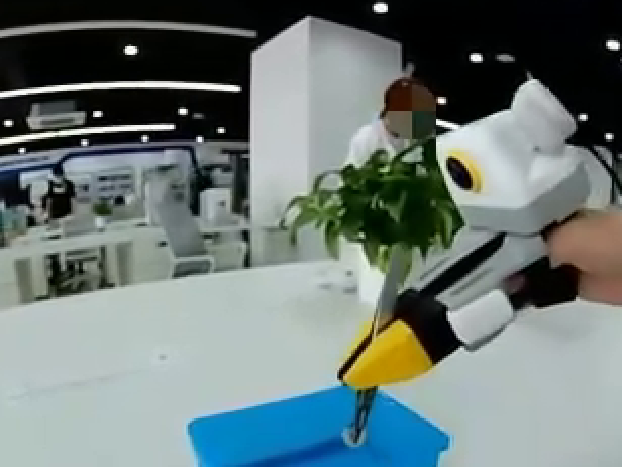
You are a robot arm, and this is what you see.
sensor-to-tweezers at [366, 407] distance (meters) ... 0.233
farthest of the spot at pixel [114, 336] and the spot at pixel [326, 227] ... spot at pixel [326, 227]
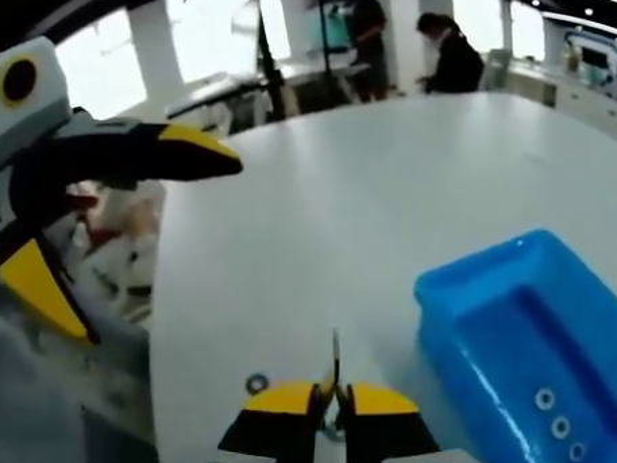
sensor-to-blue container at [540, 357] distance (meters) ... 0.131
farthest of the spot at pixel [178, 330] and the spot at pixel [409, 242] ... spot at pixel [409, 242]
